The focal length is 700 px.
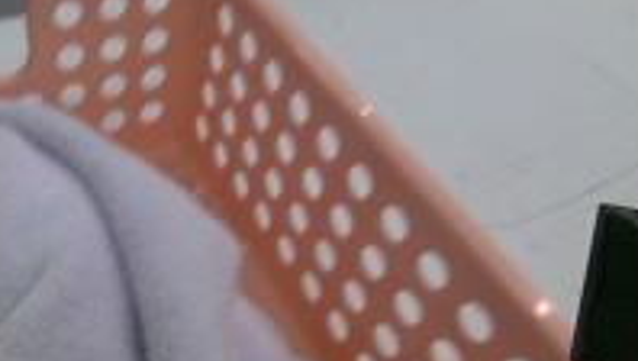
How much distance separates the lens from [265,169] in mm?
230

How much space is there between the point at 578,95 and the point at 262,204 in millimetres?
199

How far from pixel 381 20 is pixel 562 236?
5.77 inches

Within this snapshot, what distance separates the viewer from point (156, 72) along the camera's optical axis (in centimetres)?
24.8

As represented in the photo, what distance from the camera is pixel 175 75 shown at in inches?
9.98

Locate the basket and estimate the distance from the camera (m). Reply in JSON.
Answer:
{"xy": [401, 275], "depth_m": 0.189}

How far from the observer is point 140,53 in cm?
24.0

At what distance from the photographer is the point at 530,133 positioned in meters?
0.34

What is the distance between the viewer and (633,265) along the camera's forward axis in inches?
3.68

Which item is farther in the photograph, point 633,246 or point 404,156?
point 404,156

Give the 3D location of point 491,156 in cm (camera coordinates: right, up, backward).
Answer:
(7.2, 1.0, -32.0)

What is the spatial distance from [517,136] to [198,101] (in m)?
0.15

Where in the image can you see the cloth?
[98,352]

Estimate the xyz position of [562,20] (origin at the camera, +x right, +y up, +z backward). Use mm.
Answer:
(129, 87, -415)

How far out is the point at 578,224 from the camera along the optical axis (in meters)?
0.30

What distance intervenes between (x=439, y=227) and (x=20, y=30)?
0.23 meters

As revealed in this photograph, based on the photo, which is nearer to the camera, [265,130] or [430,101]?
[265,130]

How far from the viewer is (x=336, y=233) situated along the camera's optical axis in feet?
0.68

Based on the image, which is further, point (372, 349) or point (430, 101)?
point (430, 101)
